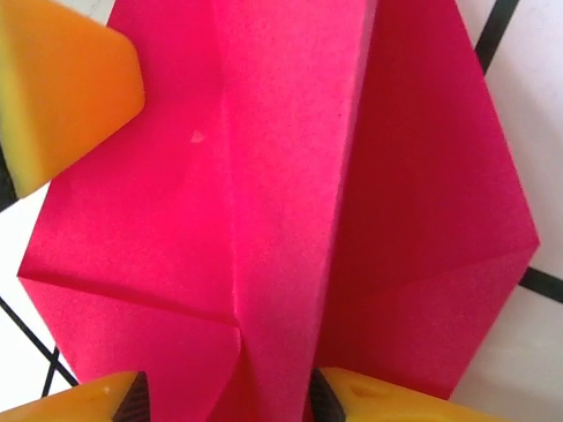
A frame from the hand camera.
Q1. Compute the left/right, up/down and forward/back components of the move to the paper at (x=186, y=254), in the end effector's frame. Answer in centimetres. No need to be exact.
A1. left: 1 cm, up: 2 cm, forward: 2 cm

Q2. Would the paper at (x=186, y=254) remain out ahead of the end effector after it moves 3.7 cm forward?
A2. nope

